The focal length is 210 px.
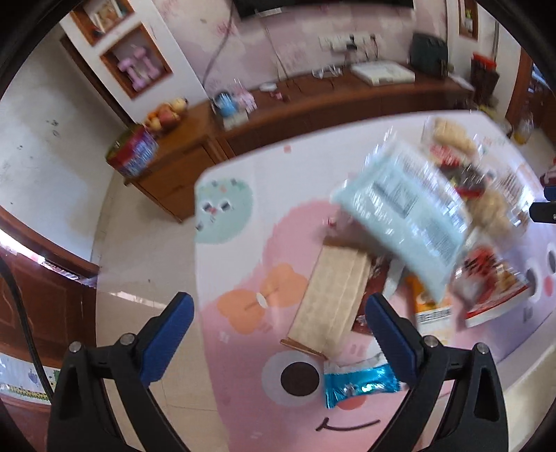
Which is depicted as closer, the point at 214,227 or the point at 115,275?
the point at 214,227

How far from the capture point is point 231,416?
183mm

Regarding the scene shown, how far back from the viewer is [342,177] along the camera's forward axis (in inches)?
10.85

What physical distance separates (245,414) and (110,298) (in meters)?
1.60

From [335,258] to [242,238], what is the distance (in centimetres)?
12.2

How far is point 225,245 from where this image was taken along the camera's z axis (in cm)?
28.1

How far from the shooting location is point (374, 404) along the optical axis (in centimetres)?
15.3

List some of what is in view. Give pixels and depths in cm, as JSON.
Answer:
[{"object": "tan wafer pack", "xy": [333, 302], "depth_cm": 21.4}, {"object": "blue wrapper", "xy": [359, 382], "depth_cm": 15.2}, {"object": "table", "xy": [243, 330], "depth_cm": 22.7}, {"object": "pale-blue bag", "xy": [403, 212], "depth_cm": 16.8}]

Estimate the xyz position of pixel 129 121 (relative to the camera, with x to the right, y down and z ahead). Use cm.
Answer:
(-179.1, -138.7, 186.4)

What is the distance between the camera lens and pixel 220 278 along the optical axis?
0.26m

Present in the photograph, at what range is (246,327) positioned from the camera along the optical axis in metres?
0.23

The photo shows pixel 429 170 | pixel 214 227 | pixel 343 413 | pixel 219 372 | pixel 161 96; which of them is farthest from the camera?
pixel 161 96

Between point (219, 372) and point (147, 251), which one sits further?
point (147, 251)

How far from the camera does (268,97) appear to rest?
970 millimetres

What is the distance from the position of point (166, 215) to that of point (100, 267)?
2.860ft

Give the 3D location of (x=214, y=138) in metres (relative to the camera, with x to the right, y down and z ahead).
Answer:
(-0.278, -0.434, 0.855)

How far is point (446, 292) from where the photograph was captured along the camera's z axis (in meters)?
0.16

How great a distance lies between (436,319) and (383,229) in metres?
0.11
